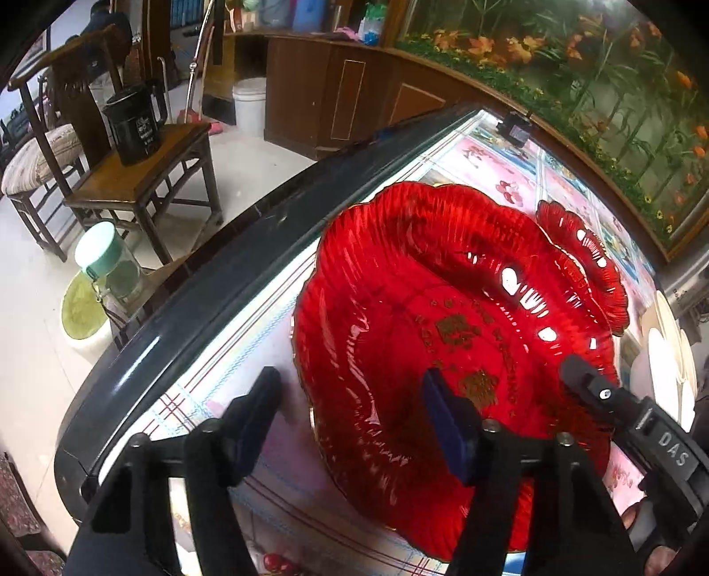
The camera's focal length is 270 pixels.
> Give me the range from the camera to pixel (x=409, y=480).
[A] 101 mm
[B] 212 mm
A
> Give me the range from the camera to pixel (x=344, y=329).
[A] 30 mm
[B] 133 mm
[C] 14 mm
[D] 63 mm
B
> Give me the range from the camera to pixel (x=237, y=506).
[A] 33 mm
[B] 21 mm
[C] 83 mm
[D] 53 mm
C
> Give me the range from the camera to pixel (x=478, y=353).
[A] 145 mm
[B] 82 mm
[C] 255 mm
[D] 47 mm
A
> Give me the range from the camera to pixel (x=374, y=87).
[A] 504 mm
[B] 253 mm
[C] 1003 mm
C
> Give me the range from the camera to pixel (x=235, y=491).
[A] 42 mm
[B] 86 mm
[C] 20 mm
B
